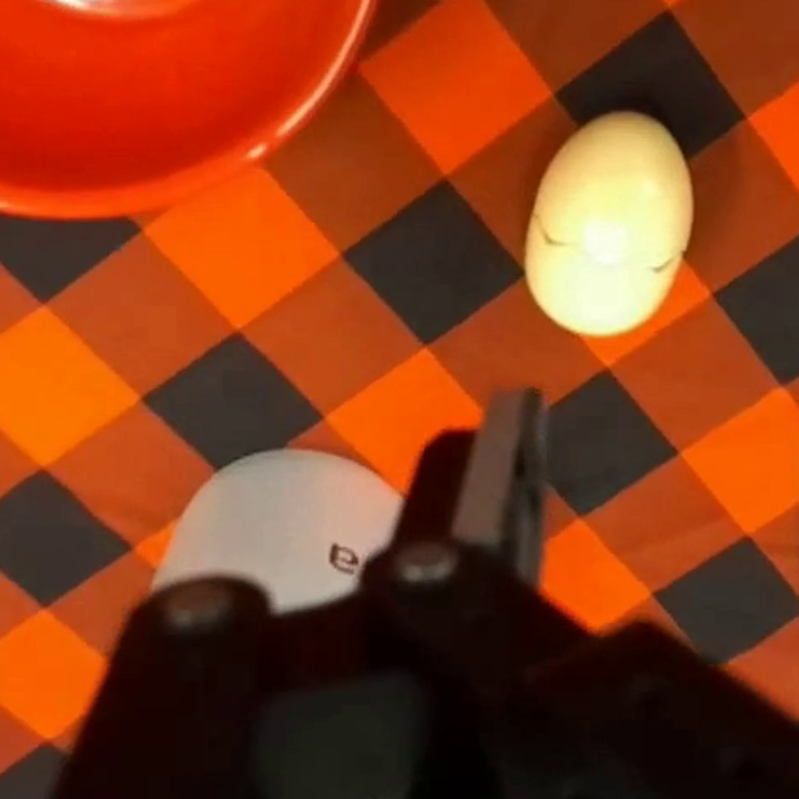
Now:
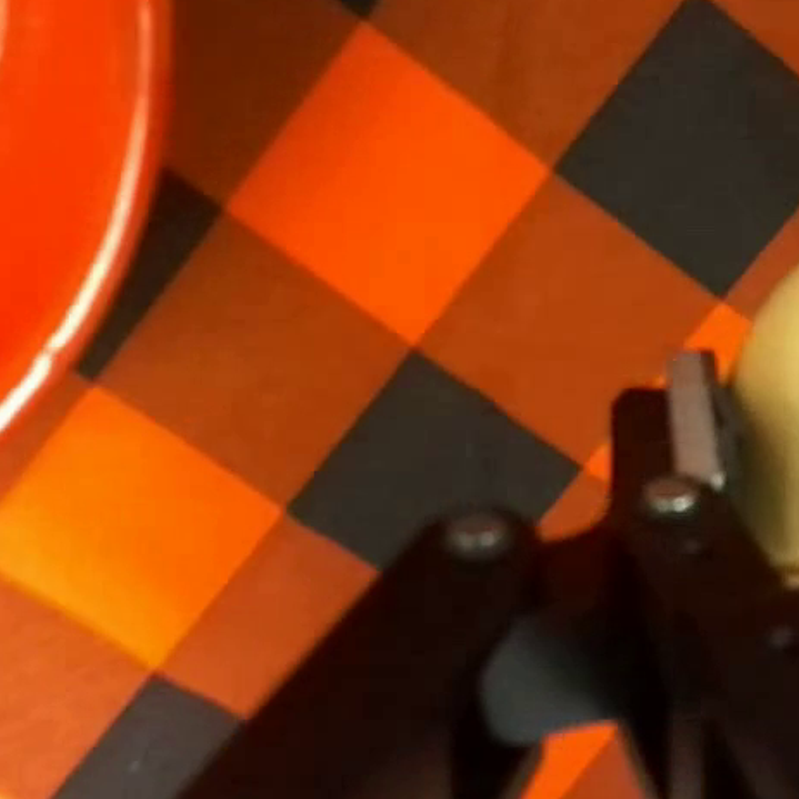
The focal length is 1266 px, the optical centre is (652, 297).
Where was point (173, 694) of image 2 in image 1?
[244, 347]
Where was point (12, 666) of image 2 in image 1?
[154, 306]
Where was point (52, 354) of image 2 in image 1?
[270, 142]
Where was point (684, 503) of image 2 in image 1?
on the gripper
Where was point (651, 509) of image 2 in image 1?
on the gripper
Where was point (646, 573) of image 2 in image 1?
on the gripper
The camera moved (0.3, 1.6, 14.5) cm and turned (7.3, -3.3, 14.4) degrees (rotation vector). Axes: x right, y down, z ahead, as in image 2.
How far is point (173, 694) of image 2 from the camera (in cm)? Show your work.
Same point in image 1: (244, 347)
Lens distortion: small
With the camera's turn undone = (244, 347) rotated by (-7.3, 3.3, -14.4) degrees = (361, 598)
Shift in x = 361 - 173 = 188 px
Pixels from centre = 361 - 652 = -291 px
Depth = (focal length * move right - pixels from centre * move ahead) / shift = (1266 * 0.3 - (-291) * 14.5) / 188 = (379.8 - (-4219.5)) / 188 = 4599.3 / 188 = 24.5 cm
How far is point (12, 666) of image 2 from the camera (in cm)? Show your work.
Same point in image 1: (154, 306)
Lens distortion: small
With the camera's turn undone = (154, 306) rotated by (-7.3, 3.3, -14.4) degrees = (267, 579)
Shift in x = 267 - 12 = 255 px
Pixels from centre = 267 - 652 = -385 px
Depth = (focal length * move right - pixels from centre * move ahead) / shift = (1266 * 0.3 - (-385) * 14.5) / 255 = (379.8 - (-5582.5)) / 255 = 5962.3 / 255 = 23.4 cm
